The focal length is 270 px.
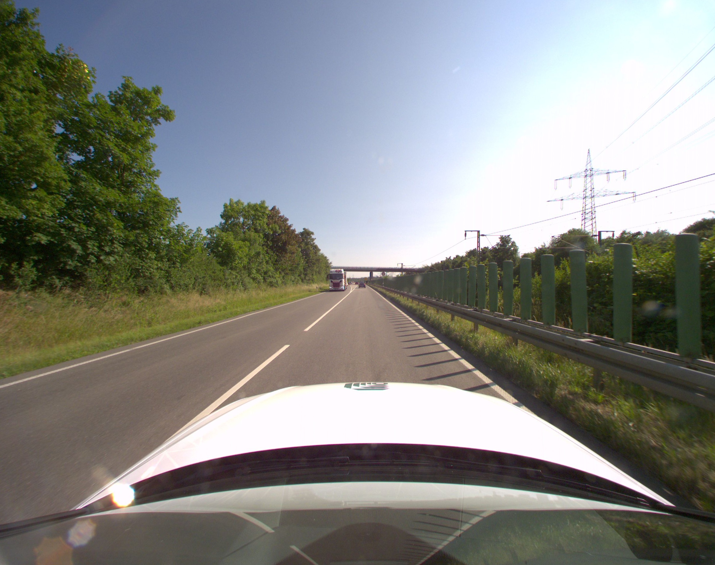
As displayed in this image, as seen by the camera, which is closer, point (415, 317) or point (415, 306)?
point (415, 317)

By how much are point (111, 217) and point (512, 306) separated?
14899 mm

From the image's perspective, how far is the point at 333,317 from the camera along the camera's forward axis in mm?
11323

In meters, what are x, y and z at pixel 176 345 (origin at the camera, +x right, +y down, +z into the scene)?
(-4.66, 1.59, 6.72)

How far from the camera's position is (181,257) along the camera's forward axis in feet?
52.3

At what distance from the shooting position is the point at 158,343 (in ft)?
23.2

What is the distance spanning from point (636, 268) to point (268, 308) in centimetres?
1604

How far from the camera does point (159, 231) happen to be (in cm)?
1511

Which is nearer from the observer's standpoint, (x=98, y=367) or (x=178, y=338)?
(x=98, y=367)

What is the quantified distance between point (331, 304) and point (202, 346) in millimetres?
11601

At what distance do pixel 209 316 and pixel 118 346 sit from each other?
213 inches

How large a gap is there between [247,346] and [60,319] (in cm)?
682

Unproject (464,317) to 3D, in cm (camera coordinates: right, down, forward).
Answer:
(286, 101, 750)

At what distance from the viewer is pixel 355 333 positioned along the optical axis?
800 centimetres

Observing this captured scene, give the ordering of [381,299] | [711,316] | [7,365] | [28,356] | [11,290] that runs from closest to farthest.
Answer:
[711,316]
[7,365]
[28,356]
[11,290]
[381,299]

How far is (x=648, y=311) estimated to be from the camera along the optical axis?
464 centimetres

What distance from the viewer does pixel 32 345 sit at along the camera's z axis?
6740mm

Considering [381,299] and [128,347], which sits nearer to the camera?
[128,347]

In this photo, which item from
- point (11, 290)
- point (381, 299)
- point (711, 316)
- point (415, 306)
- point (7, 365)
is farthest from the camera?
point (381, 299)

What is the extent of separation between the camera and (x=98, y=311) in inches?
380

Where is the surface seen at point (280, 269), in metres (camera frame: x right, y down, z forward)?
(-10.81, -1.46, 35.36)

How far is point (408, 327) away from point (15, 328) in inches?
422

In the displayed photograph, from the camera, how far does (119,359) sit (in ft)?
17.9
